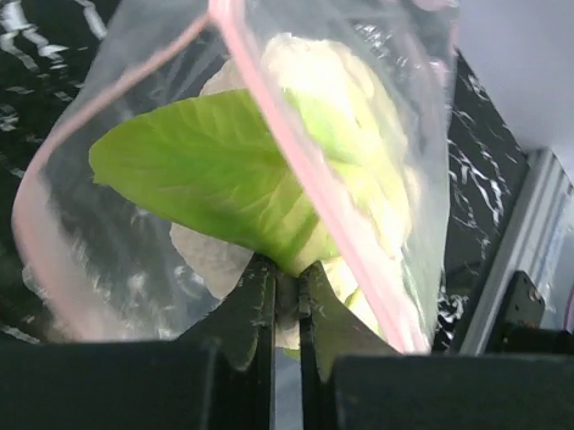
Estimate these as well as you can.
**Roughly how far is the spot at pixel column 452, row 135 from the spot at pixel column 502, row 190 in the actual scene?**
11.1 cm

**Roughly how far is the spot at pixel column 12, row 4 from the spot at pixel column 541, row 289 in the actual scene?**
62.6 cm

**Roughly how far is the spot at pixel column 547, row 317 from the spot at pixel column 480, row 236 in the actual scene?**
16.5 cm

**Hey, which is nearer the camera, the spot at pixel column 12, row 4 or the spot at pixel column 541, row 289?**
the spot at pixel column 12, row 4

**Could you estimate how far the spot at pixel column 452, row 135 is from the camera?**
53.6 cm

